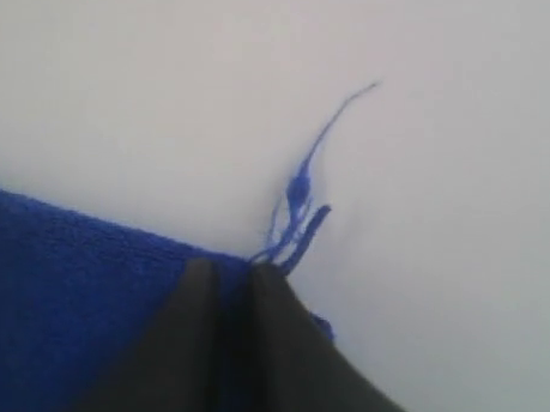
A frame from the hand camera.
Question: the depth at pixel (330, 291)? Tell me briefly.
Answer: The z-distance from the camera to pixel (330, 291) is 5.1 inches.

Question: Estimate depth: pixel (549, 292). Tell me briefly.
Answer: Pixel (549, 292) is at a depth of 4.9 inches.

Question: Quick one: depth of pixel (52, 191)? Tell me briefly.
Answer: Pixel (52, 191) appears at a camera distance of 5.7 inches.

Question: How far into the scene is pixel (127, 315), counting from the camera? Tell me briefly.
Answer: From the lens, pixel (127, 315) is about 4.8 inches away.

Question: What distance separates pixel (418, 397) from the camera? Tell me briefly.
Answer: Looking through the camera, pixel (418, 397) is about 4.9 inches away.

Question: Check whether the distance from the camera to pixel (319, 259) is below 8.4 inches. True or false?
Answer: True.

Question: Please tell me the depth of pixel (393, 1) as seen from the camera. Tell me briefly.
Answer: Pixel (393, 1) has a depth from the camera of 5.5 inches.

